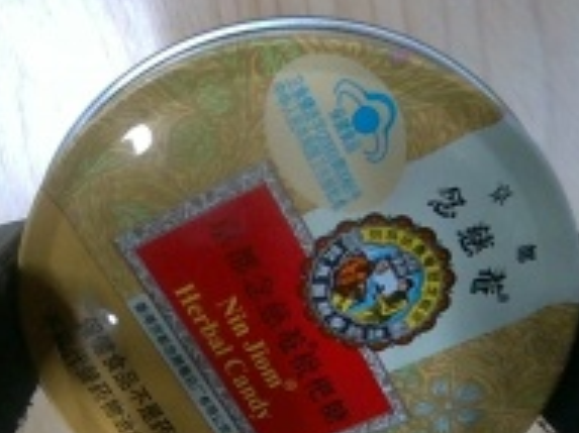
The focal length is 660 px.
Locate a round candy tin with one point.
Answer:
[301,271]

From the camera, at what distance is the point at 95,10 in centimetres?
14.2

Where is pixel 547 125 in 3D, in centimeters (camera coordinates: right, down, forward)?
(5.8, -2.1, 15.7)

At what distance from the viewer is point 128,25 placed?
0.471 ft

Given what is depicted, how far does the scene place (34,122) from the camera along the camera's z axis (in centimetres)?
15.0

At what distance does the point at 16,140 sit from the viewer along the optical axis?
0.498ft

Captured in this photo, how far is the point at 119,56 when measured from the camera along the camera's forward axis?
5.75 inches

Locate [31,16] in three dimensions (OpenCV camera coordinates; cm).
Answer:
(-5.7, -4.5, 14.2)

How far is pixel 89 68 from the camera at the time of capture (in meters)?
0.146

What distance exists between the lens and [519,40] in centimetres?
15.0

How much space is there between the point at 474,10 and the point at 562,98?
29mm

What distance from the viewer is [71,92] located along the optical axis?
14.8 cm
